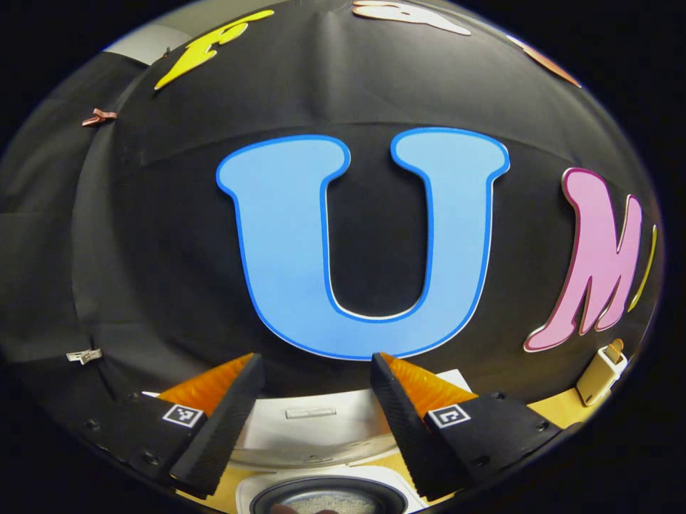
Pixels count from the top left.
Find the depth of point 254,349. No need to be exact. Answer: The camera is 33cm from point 254,349.
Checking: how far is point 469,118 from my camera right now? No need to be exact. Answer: It's about 19cm away.
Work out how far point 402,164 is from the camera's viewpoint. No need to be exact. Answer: Approximately 22cm.
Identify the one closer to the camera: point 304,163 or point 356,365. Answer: That's point 304,163.
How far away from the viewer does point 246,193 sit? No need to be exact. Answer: 25cm.
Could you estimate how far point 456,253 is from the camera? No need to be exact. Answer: Maybe 23cm.
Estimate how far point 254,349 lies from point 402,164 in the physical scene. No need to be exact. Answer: Roughly 37cm.
